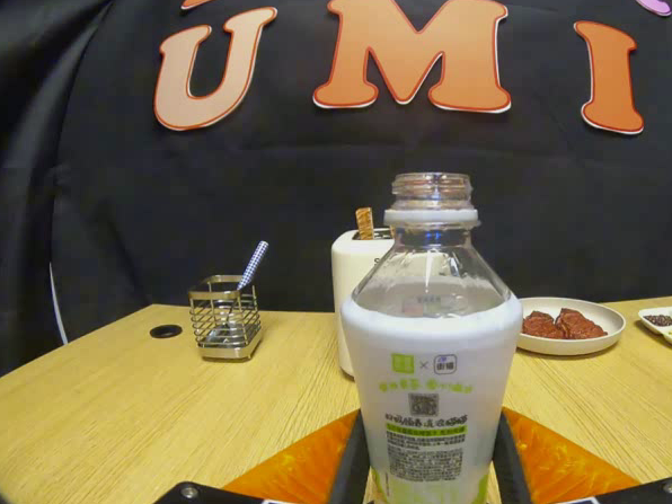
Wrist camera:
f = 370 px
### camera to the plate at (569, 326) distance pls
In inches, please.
15.3 inches

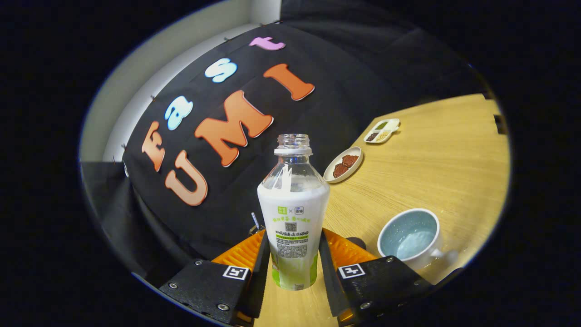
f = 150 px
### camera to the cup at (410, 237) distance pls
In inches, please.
4.6 inches

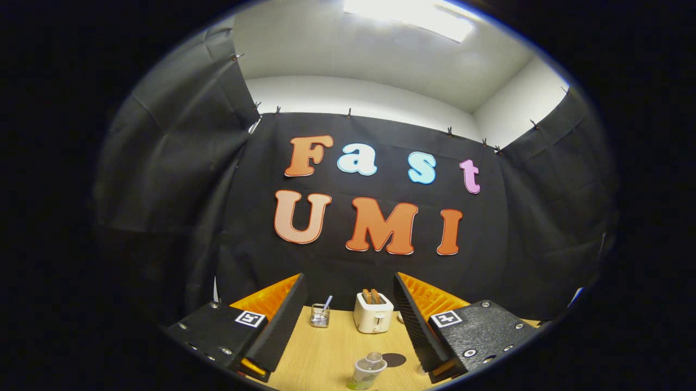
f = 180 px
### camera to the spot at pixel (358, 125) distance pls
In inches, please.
42.2 inches

